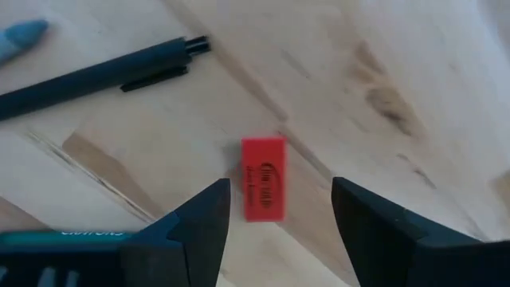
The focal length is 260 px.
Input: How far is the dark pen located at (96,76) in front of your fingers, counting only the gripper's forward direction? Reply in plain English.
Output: The remaining forward travel before the fingers are even with the dark pen located at (96,76) is 0.5 inches.
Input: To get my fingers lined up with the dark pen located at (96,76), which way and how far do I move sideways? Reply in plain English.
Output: Taken left-right from the claw, the dark pen located at (96,76) is located 3.1 inches left.
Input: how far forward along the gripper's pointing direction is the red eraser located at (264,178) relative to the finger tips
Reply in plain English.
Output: The remaining forward travel before the fingers are even with the red eraser located at (264,178) is 0.6 inches.
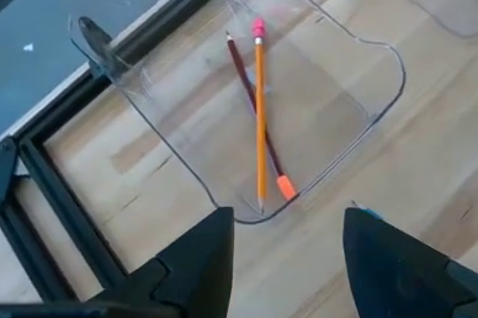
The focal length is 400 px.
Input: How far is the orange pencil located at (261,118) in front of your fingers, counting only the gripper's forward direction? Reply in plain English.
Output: The remaining forward travel before the fingers are even with the orange pencil located at (261,118) is 11.3 inches.
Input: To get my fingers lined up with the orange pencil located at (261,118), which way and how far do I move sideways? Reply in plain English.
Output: Taken left-right from the claw, the orange pencil located at (261,118) is located 0.3 inches left.
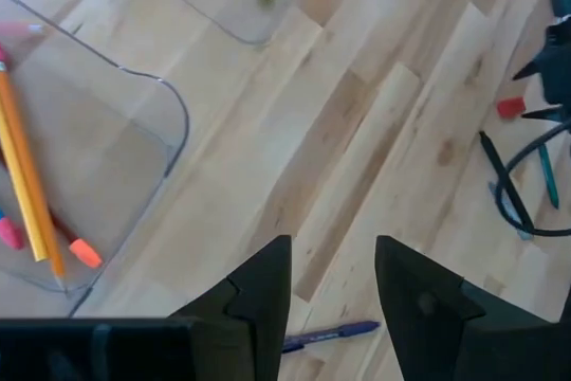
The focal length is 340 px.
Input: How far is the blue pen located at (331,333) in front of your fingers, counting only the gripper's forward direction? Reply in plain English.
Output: The remaining forward travel before the fingers are even with the blue pen located at (331,333) is 6.6 inches.
